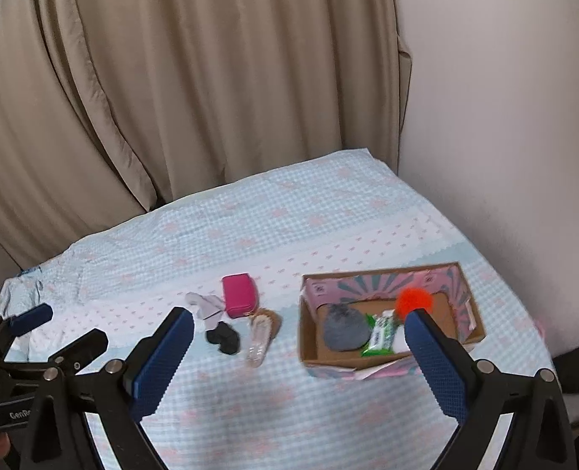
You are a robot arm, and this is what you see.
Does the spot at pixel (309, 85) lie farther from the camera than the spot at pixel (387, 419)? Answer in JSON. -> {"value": true}
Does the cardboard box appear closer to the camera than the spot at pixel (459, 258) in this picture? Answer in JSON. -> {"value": true}
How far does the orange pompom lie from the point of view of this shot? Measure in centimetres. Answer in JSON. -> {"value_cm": 41.5}
